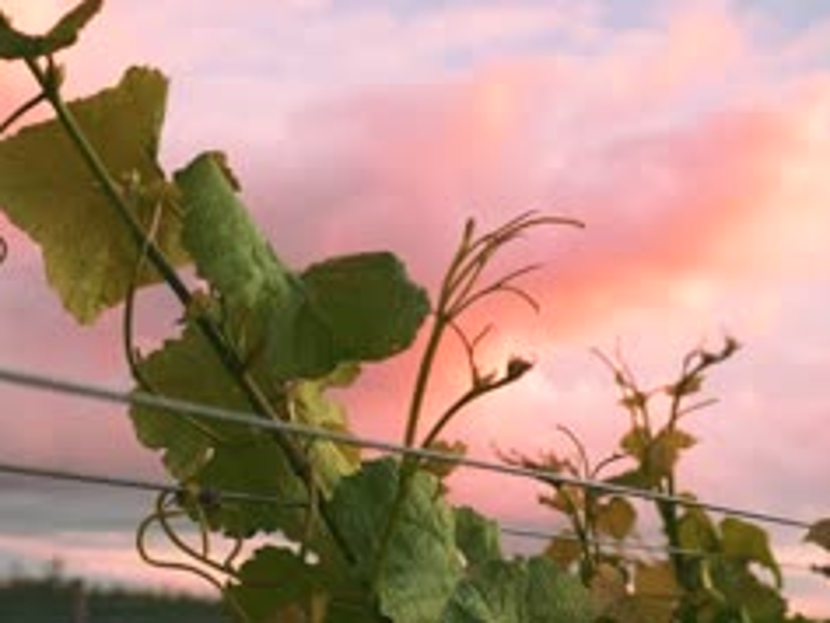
1. need distance pixel (418, 568) to the green leaf at (82, 201)
234mm.
2. For this image, is the green leaf at (82, 201) less than 2000mm away from the camera?
Yes.
3. Does pixel (243, 337) lie beyond 500mm of the camera?
Yes.
4. Give me the depth of pixel (418, 568).
946mm.
5. depth of pixel (64, 141)
1003mm.
6. does the camera sit more than 600mm from pixel (138, 180)
Yes.
7. How long would a straight line from pixel (64, 141) to pixel (138, 180) be?
38mm.
